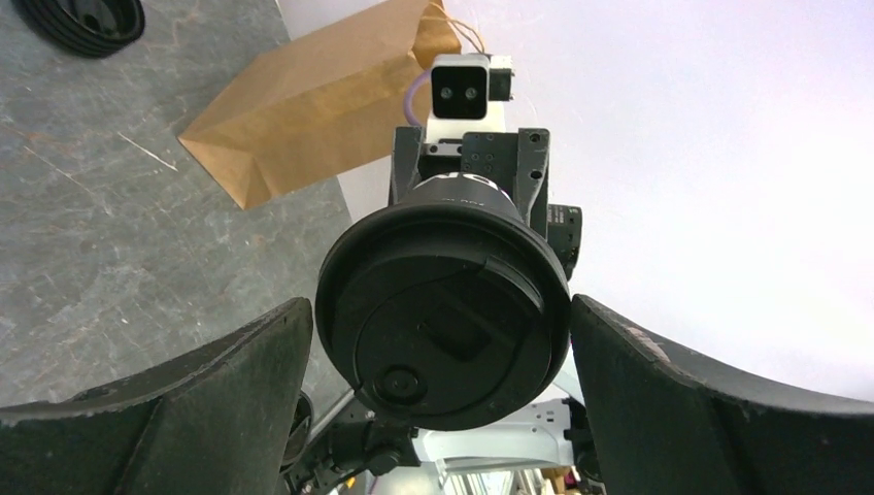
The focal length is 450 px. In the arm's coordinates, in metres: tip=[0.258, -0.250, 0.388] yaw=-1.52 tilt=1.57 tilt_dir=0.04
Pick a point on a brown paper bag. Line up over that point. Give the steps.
Brown paper bag: at (301, 121)
Spot straight below the gripper: left of the image
Gap right in the image ≈ 0.086 m
Gap up in the image ≈ 0.360 m
Image right, in the arm's axes = (cos(yaw), sin(yaw)) = (cos(-1.52), sin(-1.52)) = (0.051, -0.999)
Image up, in the arm's axes = (-sin(yaw), cos(yaw)) = (0.999, 0.051)
Move = gap right * image right + gap up * image up = 0.086 * (0.051, -0.999) + 0.360 * (0.999, 0.051) = (0.364, -0.068) m
New position = tip + move = (0.258, -0.250) + (0.364, -0.068) = (0.622, -0.318) m
Length of the move = sqrt(0.364^2 + (-0.068)^2) = 0.370 m
Lined up before the move (within 0.02 m)? 0.370 >= 0.02, so no
